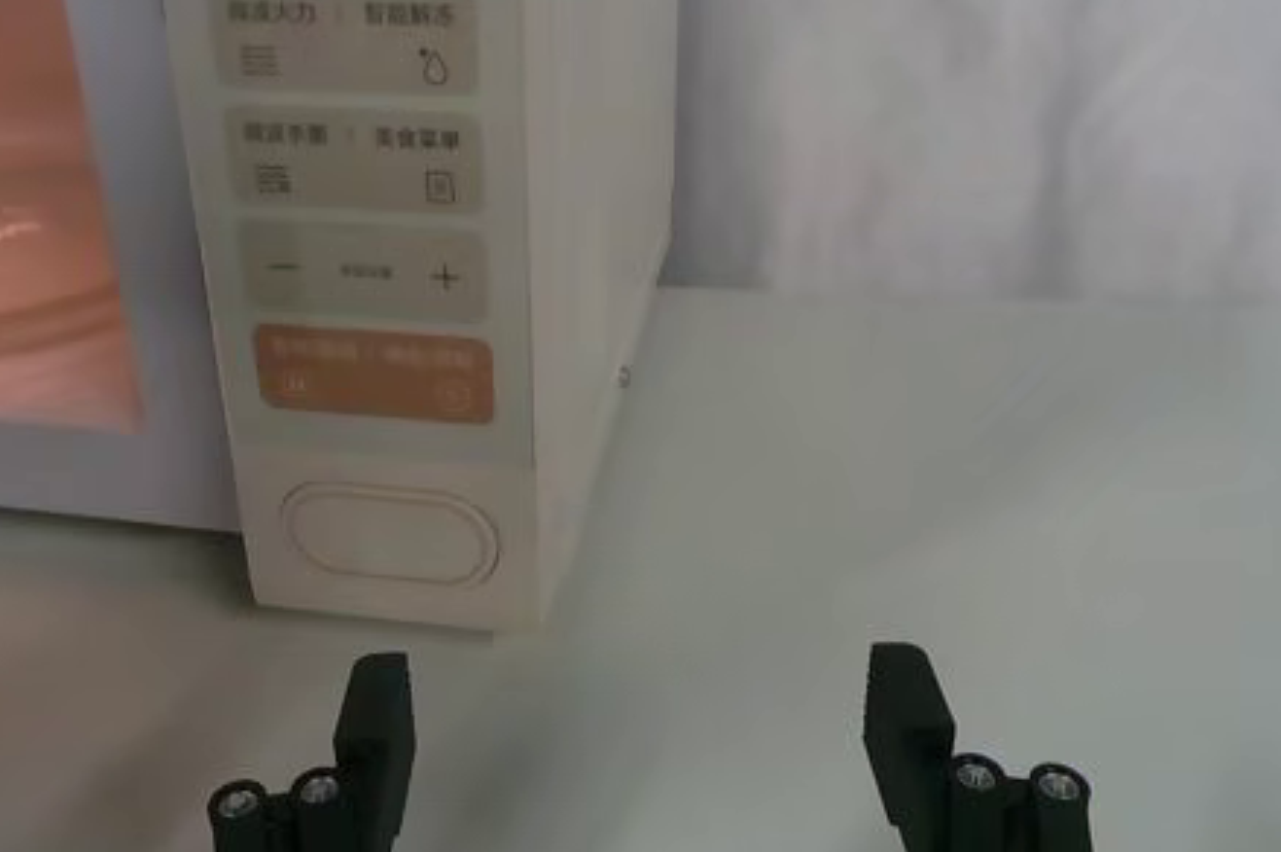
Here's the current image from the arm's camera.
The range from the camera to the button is 293 millimetres.
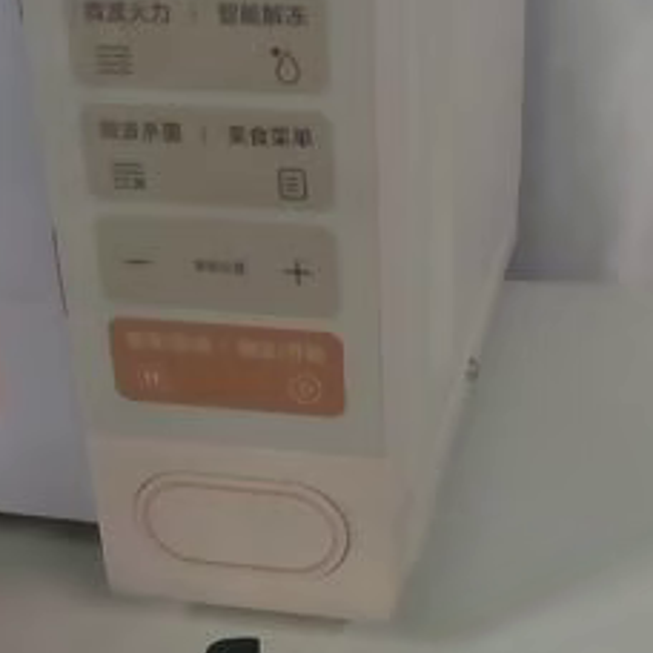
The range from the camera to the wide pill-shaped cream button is 294 millimetres.
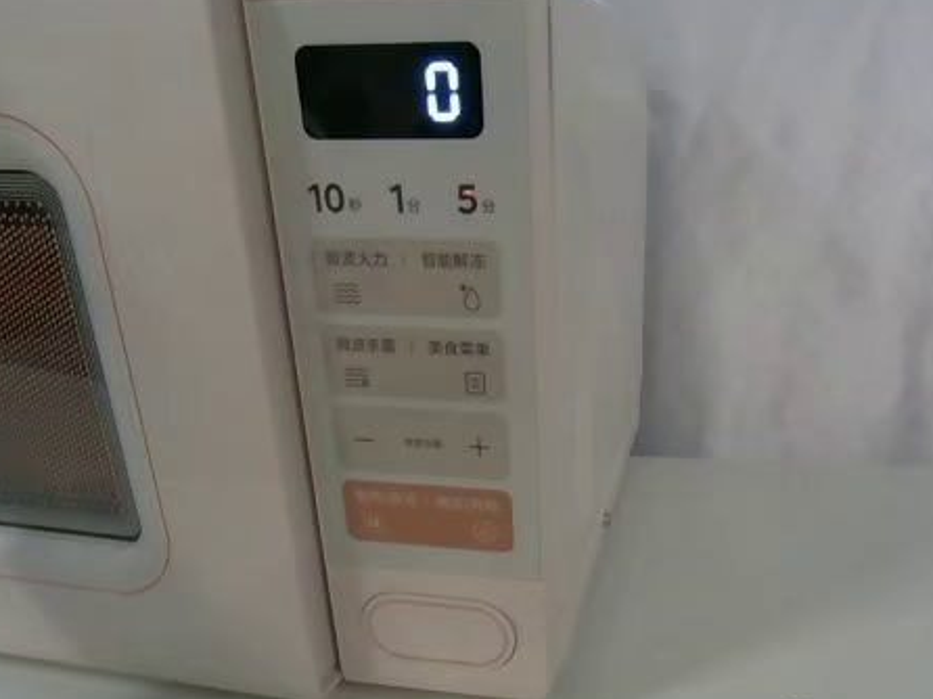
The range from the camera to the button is 297 millimetres.
